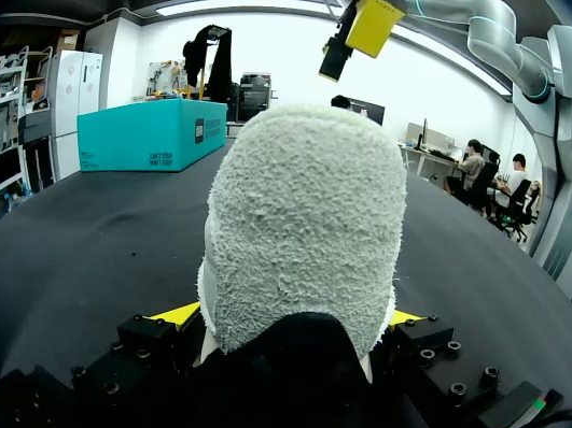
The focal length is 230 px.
Q1. how far between the spot at pixel 316,269 and the spot at pixel 405,326
Options: 10 mm | 47 mm | 4 mm | 21 mm
A1. 47 mm

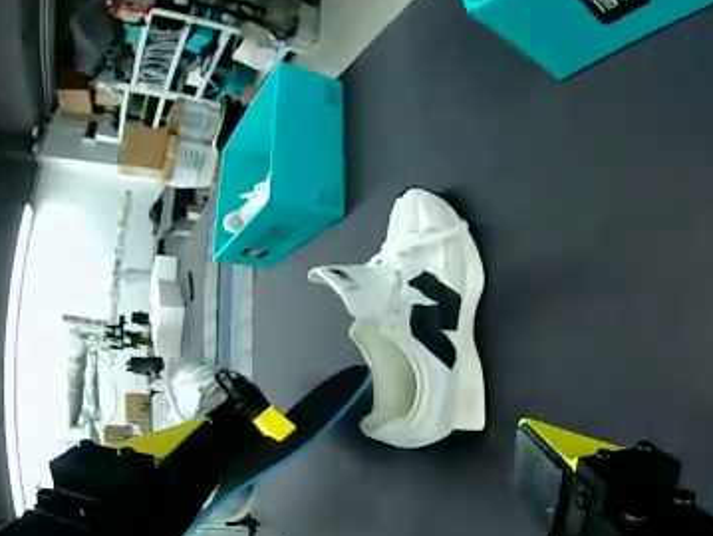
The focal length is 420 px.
Q2. how far between the spot at pixel 108,413 and the spot at pixel 118,394
Options: 740 mm | 434 mm | 255 mm
A2. 255 mm

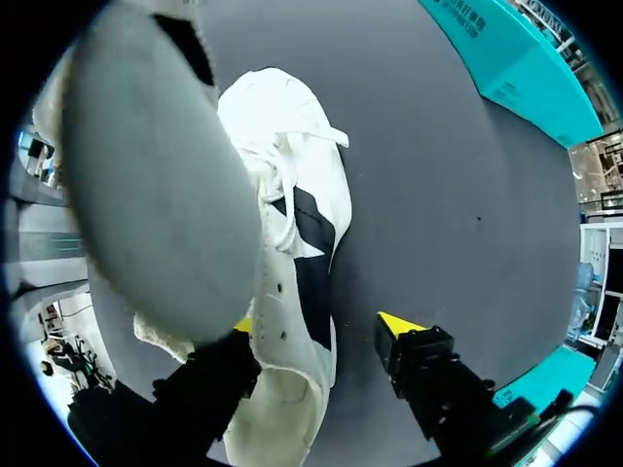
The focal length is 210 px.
Q3. how far between the spot at pixel 429,314 and the spot at pixel 493,170
Options: 170 mm | 51 mm | 28 mm | 93 mm
A3. 170 mm

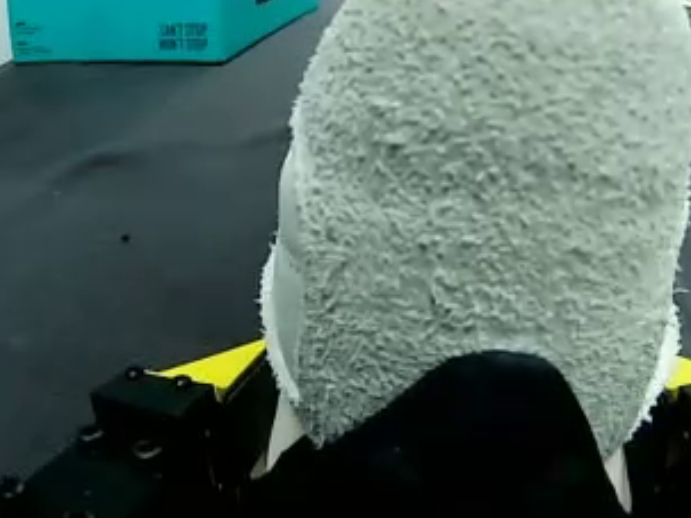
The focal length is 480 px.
Q4. how far between the spot at pixel 64,151 and the spot at pixel 99,359
Options: 177 mm | 58 mm | 102 mm | 308 mm
A4. 177 mm

